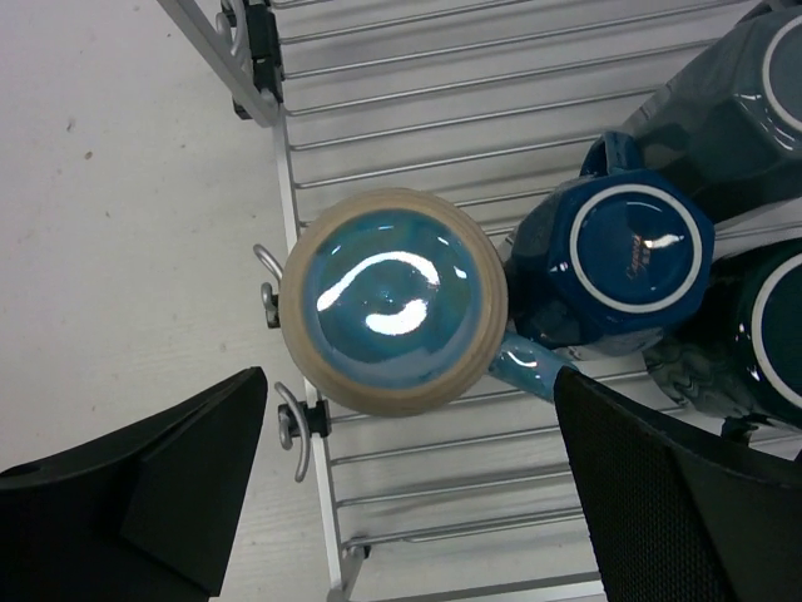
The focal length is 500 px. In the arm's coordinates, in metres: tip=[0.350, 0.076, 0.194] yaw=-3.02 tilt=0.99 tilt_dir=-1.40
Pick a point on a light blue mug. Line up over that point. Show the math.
Light blue mug: pixel (391, 302)
Where the gripper would land: (411, 367)
Gap right in the image ~ -0.006 m
Gap up in the image ~ 0.023 m
Image right, in the arm's axes = (cos(yaw), sin(yaw)) = (cos(-3.02), sin(-3.02)) = (-0.993, -0.121)
Image up, in the arm's axes = (-sin(yaw), cos(yaw)) = (0.121, -0.993)
Move = gap right * image right + gap up * image up = -0.006 * (-0.993, -0.121) + 0.023 * (0.121, -0.993) = (0.009, -0.022) m
New position = tip + move = (0.350, 0.076) + (0.009, -0.022) = (0.359, 0.054) m
Length of the move = sqrt(0.009**2 + (-0.022)**2) = 0.024 m
Lined up before the move (within 0.02 m)? 0.024 >= 0.02, so no
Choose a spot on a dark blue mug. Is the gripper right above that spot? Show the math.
Dark blue mug: pixel (627, 257)
Where the gripper would land: (411, 367)
Gap right in the image ~ 0.076 m
Gap up in the image ~ 0.039 m
Image right, in the arm's axes = (cos(yaw), sin(yaw)) = (cos(-3.02), sin(-3.02)) = (-0.993, -0.121)
Image up, in the arm's axes = (-sin(yaw), cos(yaw)) = (0.121, -0.993)
Move = gap right * image right + gap up * image up = 0.076 * (-0.993, -0.121) + 0.039 * (0.121, -0.993) = (-0.071, -0.048) m
New position = tip + move = (0.350, 0.076) + (-0.071, -0.048) = (0.279, 0.028) m
Length of the move = sqrt((-0.071)**2 + (-0.048)**2) = 0.086 m
Lined up (within 0.02 m)? 0.086 >= 0.02, so no
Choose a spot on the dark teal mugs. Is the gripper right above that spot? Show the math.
Dark teal mugs: pixel (739, 102)
Where the gripper would land: (411, 367)
Gap right in the image ~ 0.122 m
Gap up in the image ~ 0.097 m
Image right, in the arm's axes = (cos(yaw), sin(yaw)) = (cos(-3.02), sin(-3.02)) = (-0.993, -0.121)
Image up, in the arm's axes = (-sin(yaw), cos(yaw)) = (0.121, -0.993)
Move = gap right * image right + gap up * image up = 0.122 * (-0.993, -0.121) + 0.097 * (0.121, -0.993) = (-0.109, -0.111) m
New position = tip + move = (0.350, 0.076) + (-0.109, -0.111) = (0.241, -0.035) m
Length of the move = sqrt((-0.109)**2 + (-0.111)**2) = 0.156 m
Lined up (within 0.02 m)? 0.156 >= 0.02, so no
